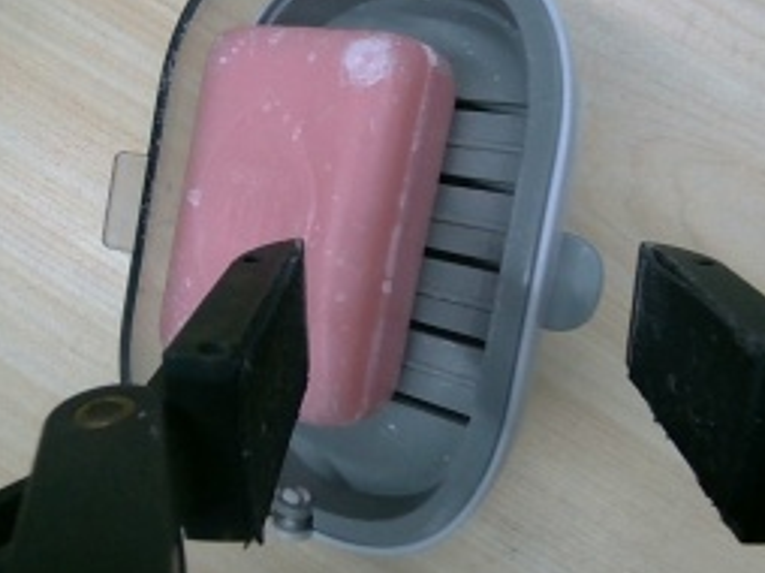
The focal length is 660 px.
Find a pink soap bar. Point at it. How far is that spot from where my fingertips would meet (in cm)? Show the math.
Where the fingertips would meet: at (466, 288), depth ≈ 11.2 cm
Pink soap bar: at (329, 101), depth ≈ 14.3 cm
Ahead = object depth - fingertip depth = 14.3 - 11.2 = 3.1 cm
Right of the fingertips ≈ -2.7 cm
Down from the fingertips ≈ -3.9 cm
Distance = √(ahead² + right² + down²) = √(3.1² + (-2.7)² + (-3.9)²) = 5.7 cm
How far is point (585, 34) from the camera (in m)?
0.183
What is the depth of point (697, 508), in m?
0.186
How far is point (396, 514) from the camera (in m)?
0.136
